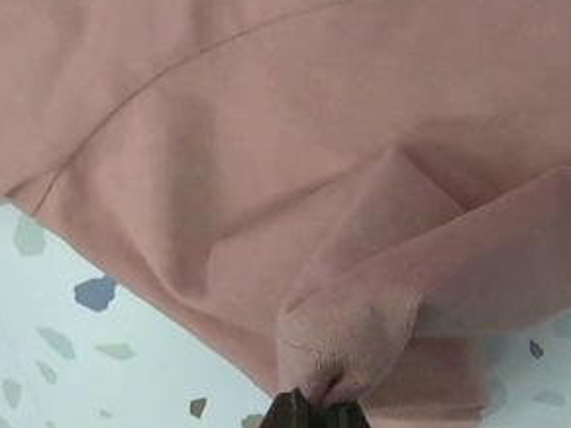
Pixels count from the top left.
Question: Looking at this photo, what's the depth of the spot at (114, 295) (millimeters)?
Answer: It's 248 mm away.

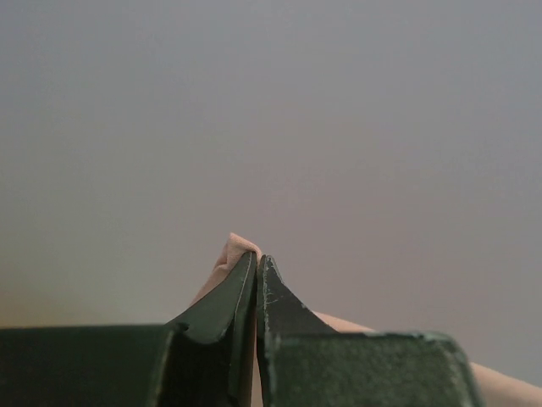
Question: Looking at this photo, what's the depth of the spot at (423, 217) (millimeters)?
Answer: It's 386 mm away.

